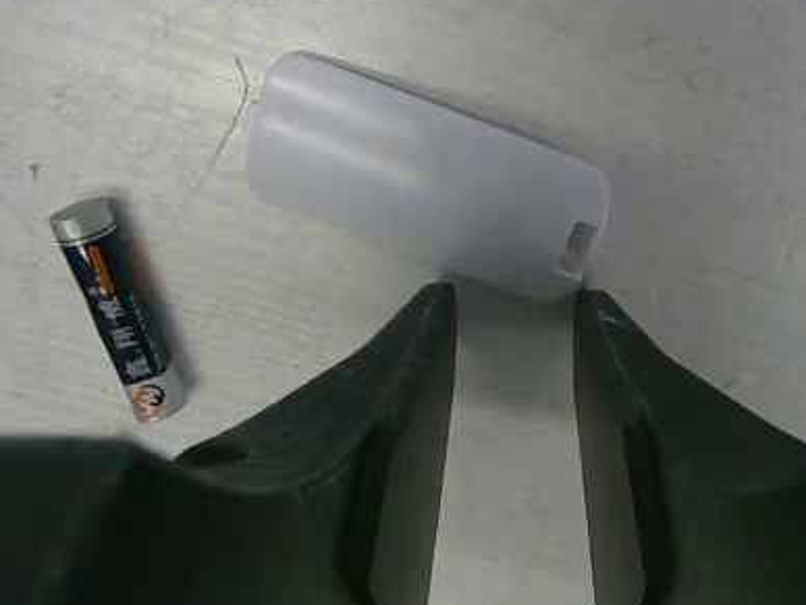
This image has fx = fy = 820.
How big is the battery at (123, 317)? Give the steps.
Real size ≈ 4.4 cm
Edge pixels: (77, 204), (164, 416)
Size in pixels = √((164 - 77)² + (416 - 204)²) = 229 px
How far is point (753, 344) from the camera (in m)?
0.15
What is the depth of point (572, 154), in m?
0.14
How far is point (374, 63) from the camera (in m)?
0.14
